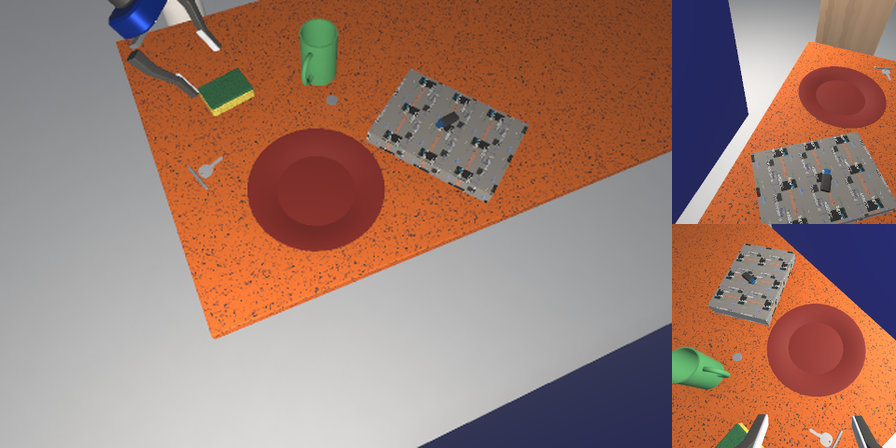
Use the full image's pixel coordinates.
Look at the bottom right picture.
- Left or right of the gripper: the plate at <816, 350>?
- Right.
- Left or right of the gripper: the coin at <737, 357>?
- Left.
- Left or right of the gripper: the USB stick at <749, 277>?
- Left.
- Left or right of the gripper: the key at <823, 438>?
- Right.
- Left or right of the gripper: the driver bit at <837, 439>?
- Right.
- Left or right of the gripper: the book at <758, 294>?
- Left.
